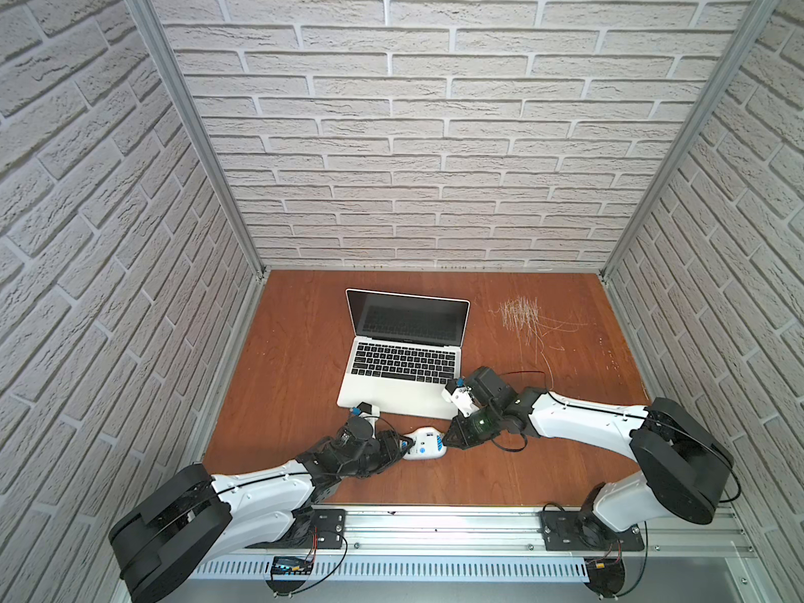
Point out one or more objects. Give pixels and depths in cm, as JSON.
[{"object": "left electronics board with wires", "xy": [281, 565], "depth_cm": 73.7}, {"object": "right round black connector", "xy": [606, 576], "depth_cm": 71.2}]
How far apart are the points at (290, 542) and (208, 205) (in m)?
0.83
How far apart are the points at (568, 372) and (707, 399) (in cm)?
29.9
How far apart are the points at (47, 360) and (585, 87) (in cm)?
113.5
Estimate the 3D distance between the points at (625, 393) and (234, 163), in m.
1.20
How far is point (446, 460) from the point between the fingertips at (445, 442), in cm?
4.4
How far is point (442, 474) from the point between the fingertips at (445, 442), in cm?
7.0
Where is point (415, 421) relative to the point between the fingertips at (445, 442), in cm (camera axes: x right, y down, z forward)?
-6.7, -2.7, 6.8
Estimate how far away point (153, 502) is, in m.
0.45
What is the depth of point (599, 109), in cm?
87.0
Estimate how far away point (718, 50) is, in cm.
77.5
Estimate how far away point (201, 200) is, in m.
0.94
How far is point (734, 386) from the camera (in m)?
0.77
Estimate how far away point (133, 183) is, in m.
0.71
